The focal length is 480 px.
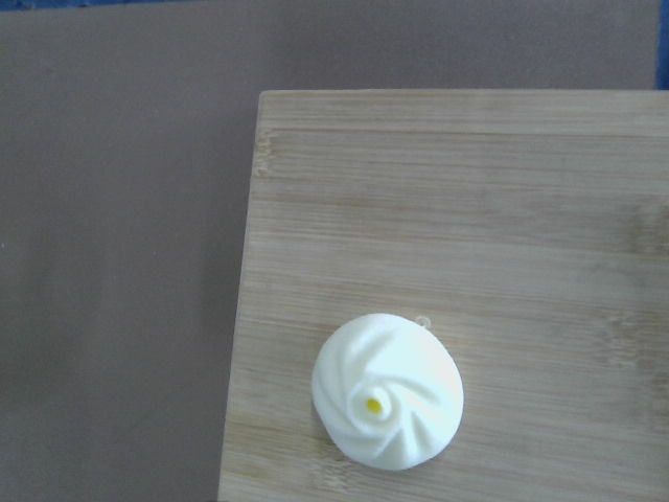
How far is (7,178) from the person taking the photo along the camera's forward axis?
279 mm

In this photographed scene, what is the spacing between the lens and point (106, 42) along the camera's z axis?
0.268 metres

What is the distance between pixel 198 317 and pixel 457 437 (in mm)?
136

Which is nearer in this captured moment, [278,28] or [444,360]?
[444,360]

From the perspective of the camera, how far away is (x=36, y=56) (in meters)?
0.279

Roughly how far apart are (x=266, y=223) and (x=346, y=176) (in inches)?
1.71

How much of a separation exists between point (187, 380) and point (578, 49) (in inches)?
9.47

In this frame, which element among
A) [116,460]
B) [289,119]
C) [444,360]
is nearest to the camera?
[444,360]

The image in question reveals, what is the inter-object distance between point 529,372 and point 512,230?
2.28 inches

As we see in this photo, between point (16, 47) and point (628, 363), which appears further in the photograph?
point (16, 47)

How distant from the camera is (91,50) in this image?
270mm

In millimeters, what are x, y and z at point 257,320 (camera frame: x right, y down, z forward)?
(-36, 33, 223)

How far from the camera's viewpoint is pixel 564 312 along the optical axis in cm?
19.3

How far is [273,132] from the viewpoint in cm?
22.7

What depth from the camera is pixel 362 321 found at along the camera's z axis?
190 millimetres

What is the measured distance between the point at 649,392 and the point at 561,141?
0.340 feet

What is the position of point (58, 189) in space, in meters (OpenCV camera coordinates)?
(-0.156, -0.033, 0.270)

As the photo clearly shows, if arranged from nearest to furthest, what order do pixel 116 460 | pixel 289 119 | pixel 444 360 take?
pixel 444 360, pixel 289 119, pixel 116 460

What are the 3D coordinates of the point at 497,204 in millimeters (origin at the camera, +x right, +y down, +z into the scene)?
(67, -19, 202)

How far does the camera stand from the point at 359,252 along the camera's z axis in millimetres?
214

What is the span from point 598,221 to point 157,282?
20.9cm

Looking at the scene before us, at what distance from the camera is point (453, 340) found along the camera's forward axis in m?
0.203

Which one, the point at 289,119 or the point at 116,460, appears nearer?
the point at 289,119
